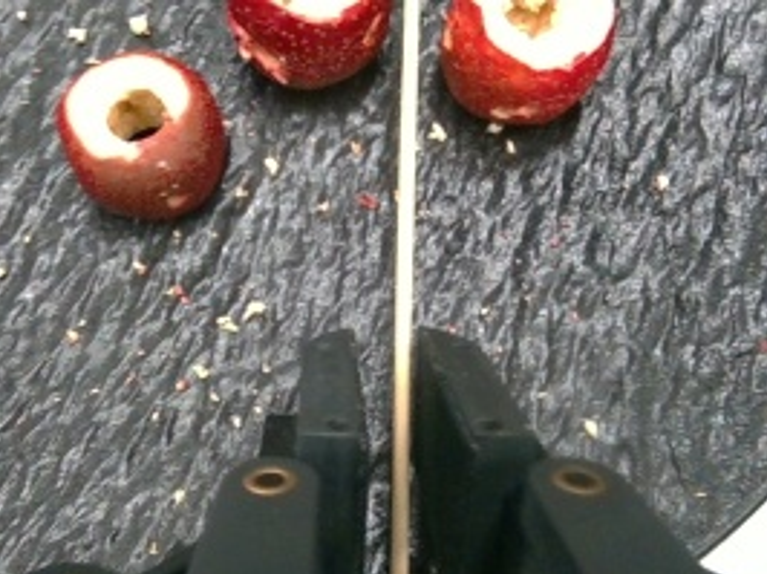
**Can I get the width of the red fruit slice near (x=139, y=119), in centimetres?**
2.8 centimetres.

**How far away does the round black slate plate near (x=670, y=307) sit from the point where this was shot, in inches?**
4.5 inches.

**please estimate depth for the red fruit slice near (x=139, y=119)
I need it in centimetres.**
11.5 centimetres.

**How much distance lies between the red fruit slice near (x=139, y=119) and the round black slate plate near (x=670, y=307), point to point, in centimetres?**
10.4 centimetres.

